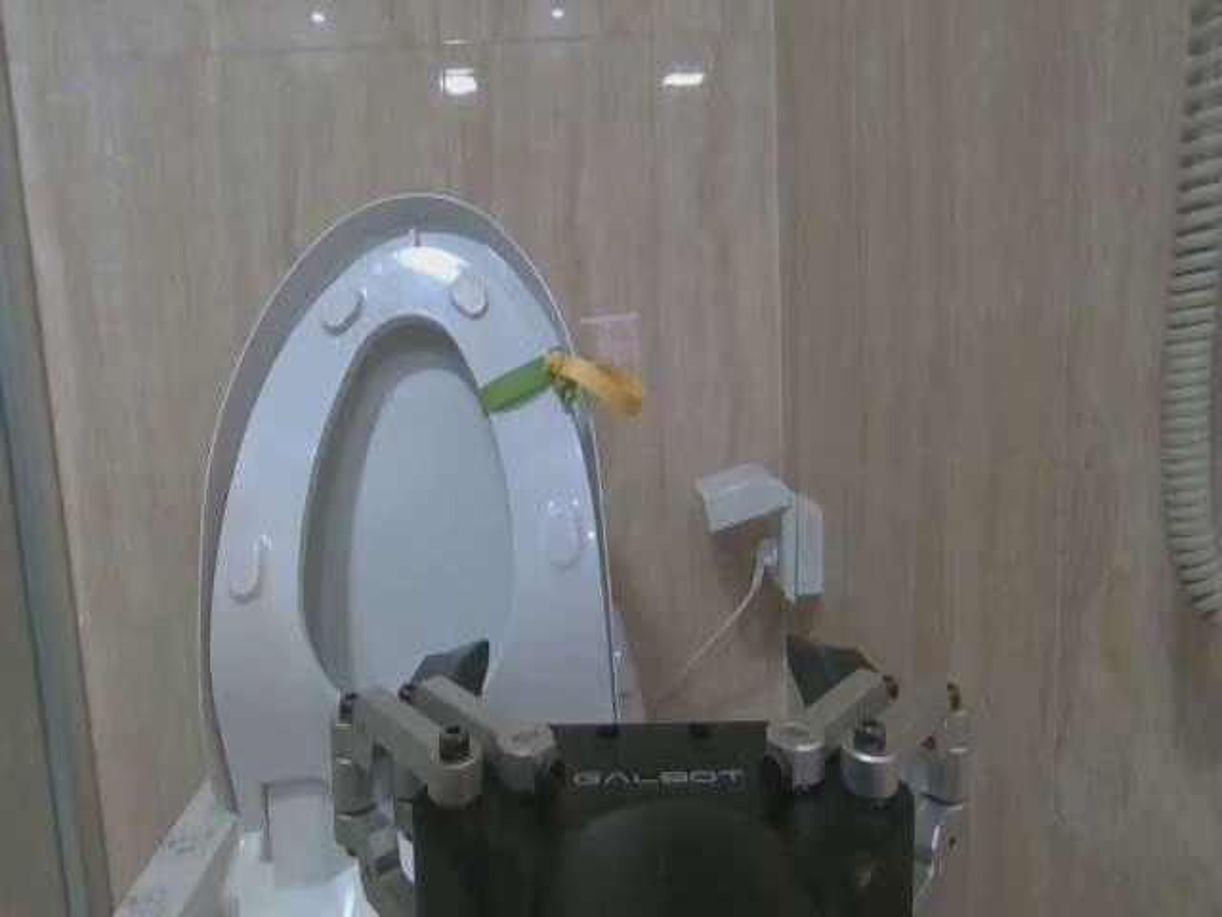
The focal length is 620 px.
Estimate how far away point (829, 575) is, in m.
0.797
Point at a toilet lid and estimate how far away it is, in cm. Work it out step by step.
Pixel: (388, 526)
Endpoints: (203, 521), (597, 489)
Size in the image = sqrt((597 - 203)**2 + (521 - 489)**2) = 395 px
Real size ~ 36.5 cm
Distance from the camera = focal length * real size / size in the image = 620 * 36.5 / 395 = 57.3 cm
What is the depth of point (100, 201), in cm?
84.2
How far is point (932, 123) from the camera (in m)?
0.531
